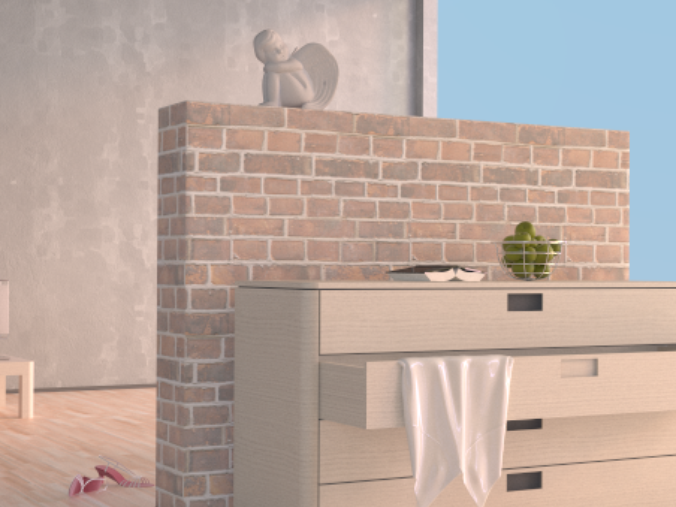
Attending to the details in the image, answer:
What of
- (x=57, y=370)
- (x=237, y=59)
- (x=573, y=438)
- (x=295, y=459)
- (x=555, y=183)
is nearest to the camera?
(x=295, y=459)

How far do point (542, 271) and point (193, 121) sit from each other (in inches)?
38.9

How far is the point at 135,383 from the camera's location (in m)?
7.05

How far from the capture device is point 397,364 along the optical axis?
9.16ft

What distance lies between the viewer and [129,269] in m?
7.03

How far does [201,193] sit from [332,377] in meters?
0.67

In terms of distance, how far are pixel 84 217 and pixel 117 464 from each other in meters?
3.14

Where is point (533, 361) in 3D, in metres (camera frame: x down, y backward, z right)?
(0.24, -2.96, 0.44)

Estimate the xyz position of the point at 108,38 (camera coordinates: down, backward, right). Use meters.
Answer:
(-1.13, -6.99, -1.21)

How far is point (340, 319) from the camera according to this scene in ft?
9.74

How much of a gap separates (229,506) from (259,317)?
524mm

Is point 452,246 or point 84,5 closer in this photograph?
point 452,246

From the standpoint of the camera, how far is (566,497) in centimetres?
326

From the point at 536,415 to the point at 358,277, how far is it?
737 mm

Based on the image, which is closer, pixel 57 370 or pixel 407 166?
pixel 407 166

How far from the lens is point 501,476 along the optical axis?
3172 millimetres

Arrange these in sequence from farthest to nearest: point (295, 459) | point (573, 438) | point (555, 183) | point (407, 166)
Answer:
point (555, 183)
point (407, 166)
point (573, 438)
point (295, 459)

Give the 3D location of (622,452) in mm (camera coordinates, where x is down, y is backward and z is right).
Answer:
(503, -3345, 721)

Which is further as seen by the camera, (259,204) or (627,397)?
(259,204)

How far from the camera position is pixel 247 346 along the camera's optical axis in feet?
10.5

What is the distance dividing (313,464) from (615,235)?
142 cm

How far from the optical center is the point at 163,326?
3.41 m

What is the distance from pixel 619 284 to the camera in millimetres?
3346
